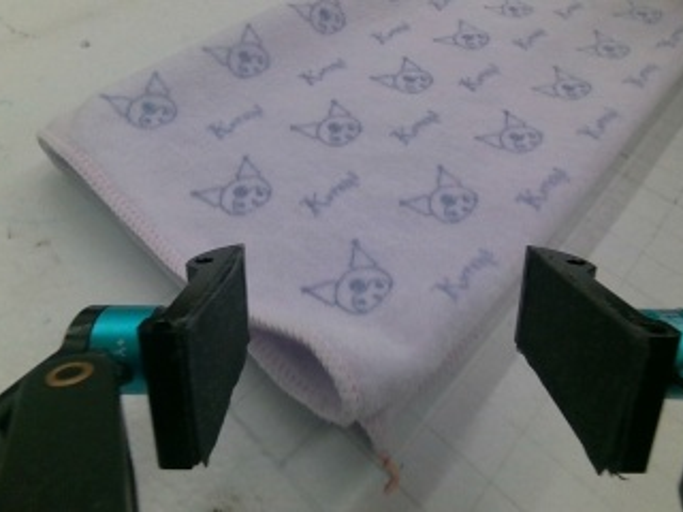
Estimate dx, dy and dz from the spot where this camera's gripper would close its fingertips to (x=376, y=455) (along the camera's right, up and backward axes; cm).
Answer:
(0.1, -5.2, -2.4)

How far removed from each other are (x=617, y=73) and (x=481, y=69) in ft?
0.239

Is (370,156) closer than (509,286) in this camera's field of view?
No

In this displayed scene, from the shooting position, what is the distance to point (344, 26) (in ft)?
0.796

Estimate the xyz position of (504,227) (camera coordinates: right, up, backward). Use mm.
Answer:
(61, 11, -173)

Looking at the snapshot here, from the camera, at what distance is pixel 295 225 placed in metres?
0.170

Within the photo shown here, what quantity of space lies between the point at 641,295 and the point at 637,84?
4.78 inches

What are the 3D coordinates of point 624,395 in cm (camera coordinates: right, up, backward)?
(4.4, -2.2, -7.2)

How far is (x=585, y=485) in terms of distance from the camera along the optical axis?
0.445ft

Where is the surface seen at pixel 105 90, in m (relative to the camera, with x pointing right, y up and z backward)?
(-0.098, 0.069, -0.192)

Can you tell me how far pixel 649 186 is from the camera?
0.214 m

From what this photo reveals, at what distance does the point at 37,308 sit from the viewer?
160 mm

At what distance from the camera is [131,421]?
0.135 meters

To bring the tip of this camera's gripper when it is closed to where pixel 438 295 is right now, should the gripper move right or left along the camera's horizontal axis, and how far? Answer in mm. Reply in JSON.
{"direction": "right", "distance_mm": 23}

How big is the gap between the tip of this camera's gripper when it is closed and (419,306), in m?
0.041

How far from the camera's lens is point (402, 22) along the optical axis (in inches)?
10.07

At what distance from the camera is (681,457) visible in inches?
5.59

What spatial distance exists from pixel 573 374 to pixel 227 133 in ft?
0.528

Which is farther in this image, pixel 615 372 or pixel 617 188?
pixel 617 188

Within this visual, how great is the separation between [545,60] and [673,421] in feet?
0.604

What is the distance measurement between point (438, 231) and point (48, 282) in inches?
5.63

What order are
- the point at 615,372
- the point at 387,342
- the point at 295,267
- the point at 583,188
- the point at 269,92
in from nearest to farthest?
the point at 615,372 → the point at 387,342 → the point at 295,267 → the point at 583,188 → the point at 269,92

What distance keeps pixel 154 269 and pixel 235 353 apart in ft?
0.311

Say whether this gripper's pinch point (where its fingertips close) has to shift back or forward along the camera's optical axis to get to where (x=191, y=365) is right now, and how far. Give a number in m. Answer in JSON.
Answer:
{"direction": "back", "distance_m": 0.043}

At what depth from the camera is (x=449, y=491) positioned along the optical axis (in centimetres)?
13.3

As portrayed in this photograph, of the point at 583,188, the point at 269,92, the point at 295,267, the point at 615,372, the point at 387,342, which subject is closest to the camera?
the point at 615,372

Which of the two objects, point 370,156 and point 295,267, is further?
point 370,156
